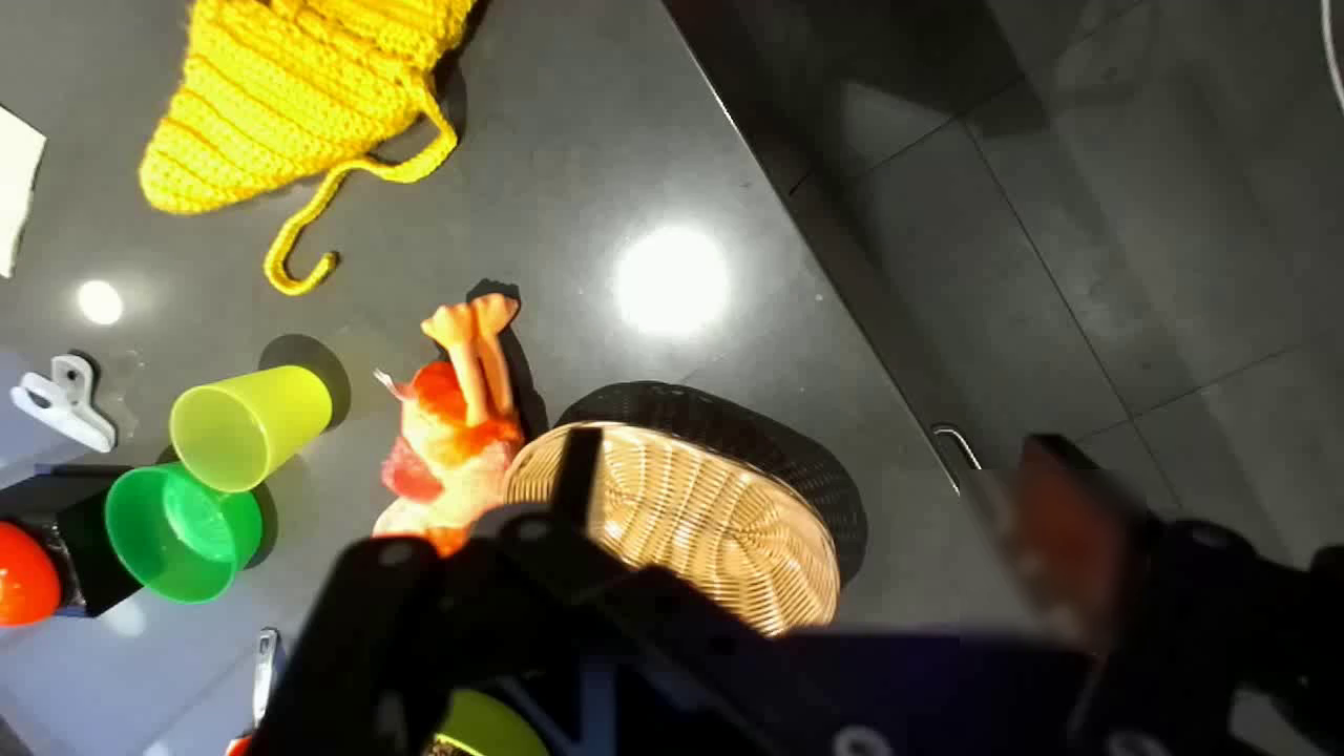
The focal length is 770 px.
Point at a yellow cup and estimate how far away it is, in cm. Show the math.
Location: (269, 420)
Opposite edges: (240, 376), (266, 479)
Size in pixels = √((266 − 240)² + (479 − 376)²) = 106 px
Physical size ≈ 7.3 cm
Distance = focal length × physical size / size in pixels = 770 × 7.3 / 106 = 53.0 cm
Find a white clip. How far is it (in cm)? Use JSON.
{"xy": [65, 402], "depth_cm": 61.1}
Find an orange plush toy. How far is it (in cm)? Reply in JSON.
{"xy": [458, 446], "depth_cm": 48.5}
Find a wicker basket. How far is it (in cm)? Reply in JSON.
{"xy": [714, 524], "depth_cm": 52.9}
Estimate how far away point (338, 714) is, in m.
0.08
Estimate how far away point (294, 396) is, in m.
0.55
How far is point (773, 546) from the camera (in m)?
0.53
